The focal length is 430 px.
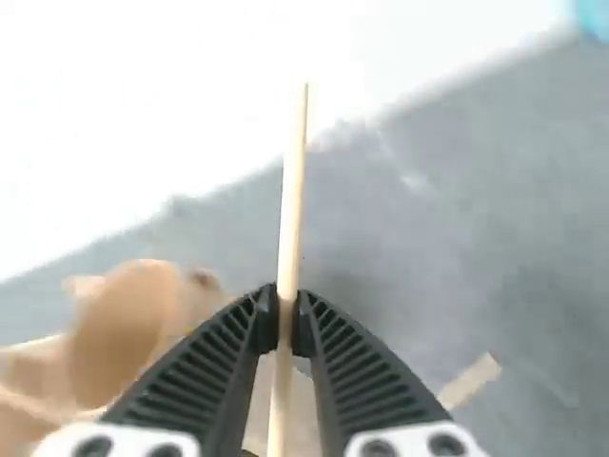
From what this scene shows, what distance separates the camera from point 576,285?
314 mm

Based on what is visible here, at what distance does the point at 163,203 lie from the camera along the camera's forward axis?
531 millimetres

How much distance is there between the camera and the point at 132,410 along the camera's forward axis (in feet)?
0.264

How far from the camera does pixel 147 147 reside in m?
0.468

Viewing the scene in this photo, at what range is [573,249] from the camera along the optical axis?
0.331 meters

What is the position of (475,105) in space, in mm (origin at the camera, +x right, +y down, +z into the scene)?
(175, -134, 467)

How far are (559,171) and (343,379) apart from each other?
0.361m

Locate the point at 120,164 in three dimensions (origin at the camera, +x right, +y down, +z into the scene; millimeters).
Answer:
(-214, -72, 477)

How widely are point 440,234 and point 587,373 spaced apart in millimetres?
152

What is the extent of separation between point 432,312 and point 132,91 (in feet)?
1.136

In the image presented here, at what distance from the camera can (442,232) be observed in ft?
1.262

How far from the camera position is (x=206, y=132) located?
46.8 cm

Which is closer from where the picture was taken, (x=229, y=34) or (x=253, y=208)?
(x=229, y=34)

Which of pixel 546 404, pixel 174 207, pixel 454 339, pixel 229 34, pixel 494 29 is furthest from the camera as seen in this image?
pixel 174 207

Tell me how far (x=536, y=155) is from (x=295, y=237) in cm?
34.7

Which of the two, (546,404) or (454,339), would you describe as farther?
(454,339)

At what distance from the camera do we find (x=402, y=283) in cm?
36.9

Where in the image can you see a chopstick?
[293,171]
